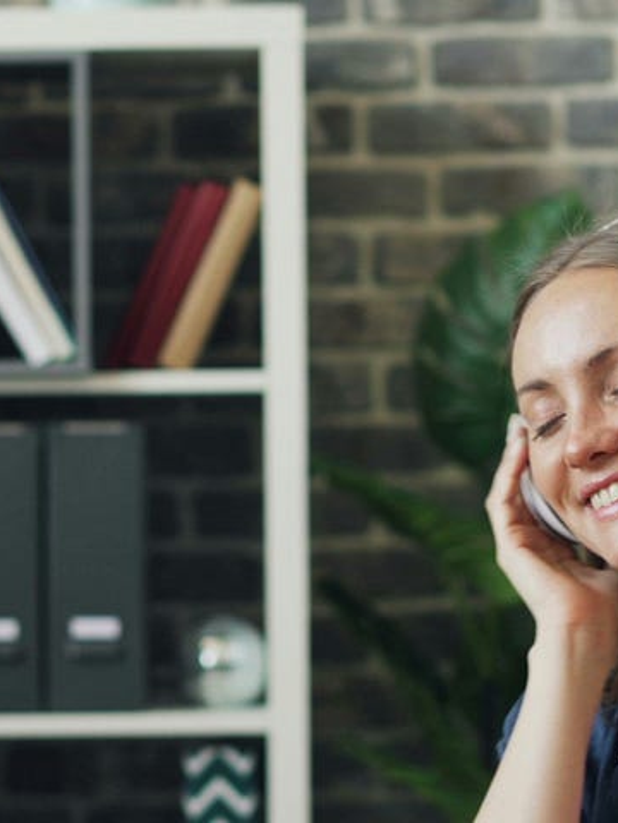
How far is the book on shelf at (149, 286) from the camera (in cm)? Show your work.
Endpoints: (203, 181), (124, 368)
Real span ≈ 26.6 cm
Span in pixels = sqrt((203 - 124)^2 + (368 - 181)^2) = 203 px
Focal length ≈ 2110 px
Depth = focal length * real span / span in pixels = 2110 * 26.6 / 203 = 276.5 cm
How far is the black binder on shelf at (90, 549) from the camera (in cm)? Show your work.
Endpoints: (96, 421), (96, 711)
Real span ≈ 36.2 cm
Span in pixels = 711 - 421 = 290 px
Depth = focal length * real span / span in pixels = 2110 * 36.2 / 290 = 263.4 cm
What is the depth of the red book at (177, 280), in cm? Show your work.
Endpoints: (210, 180), (133, 366)
Real span ≈ 26.1 cm
Span in pixels = sqrt((210 - 133)^2 + (366 - 180)^2) = 201 px
Depth = focal length * real span / span in pixels = 2110 * 26.1 / 201 = 274.0 cm
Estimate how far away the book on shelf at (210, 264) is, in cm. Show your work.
Endpoints: (254, 182), (172, 368)
Real span ≈ 26.2 cm
Span in pixels = sqrt((254 - 172)^2 + (368 - 182)^2) = 203 px
Depth = focal length * real span / span in pixels = 2110 * 26.2 / 203 = 272.3 cm
